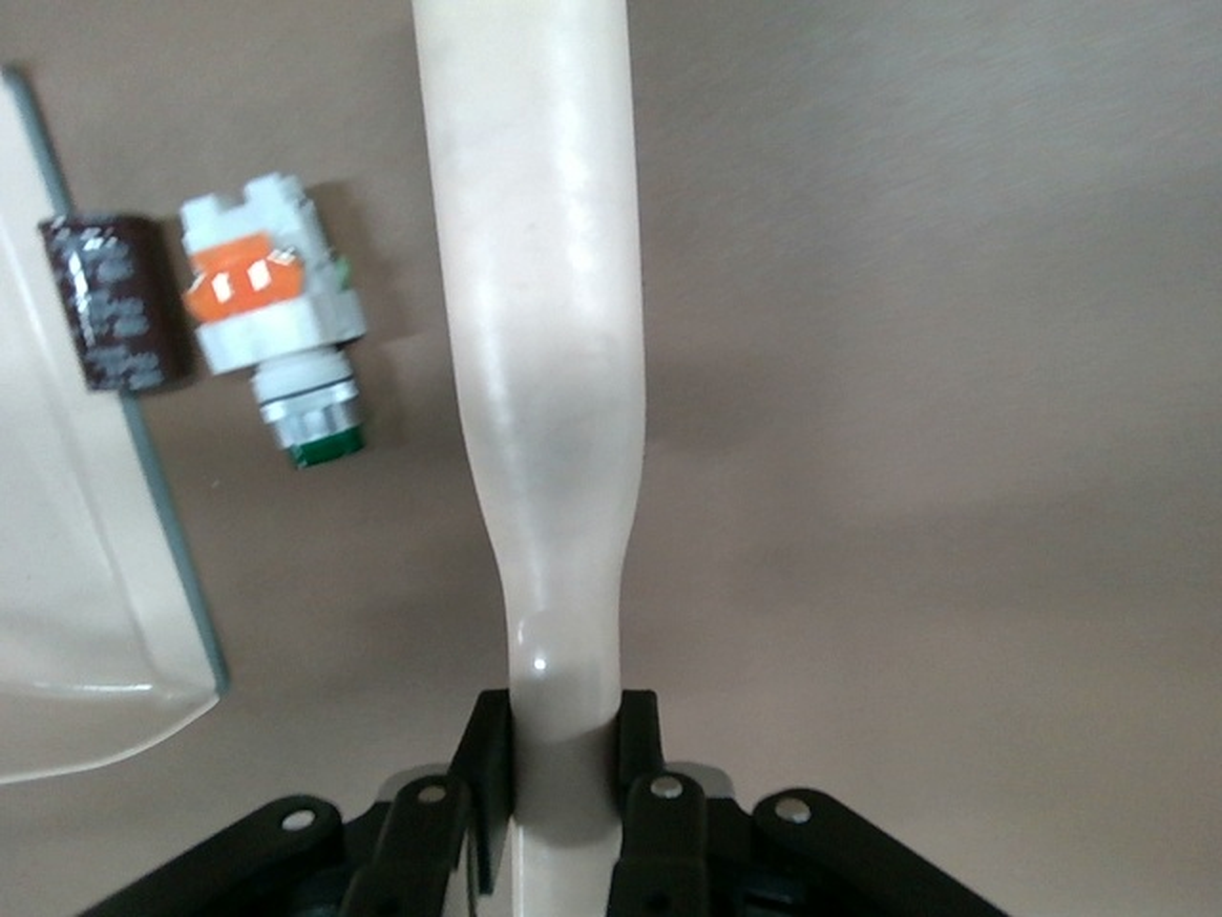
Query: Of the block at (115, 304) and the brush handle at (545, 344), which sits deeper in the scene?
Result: the block
